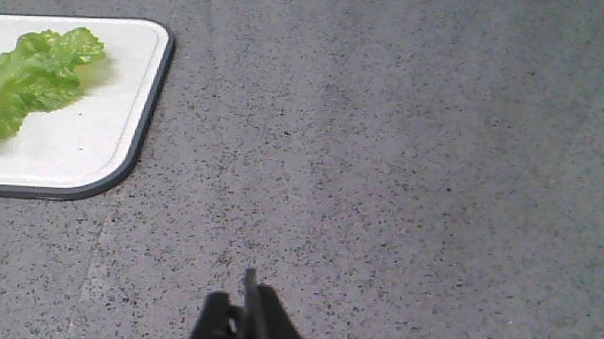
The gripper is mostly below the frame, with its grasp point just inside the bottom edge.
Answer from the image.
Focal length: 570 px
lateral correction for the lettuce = 7 inches left
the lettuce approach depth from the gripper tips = 15 inches
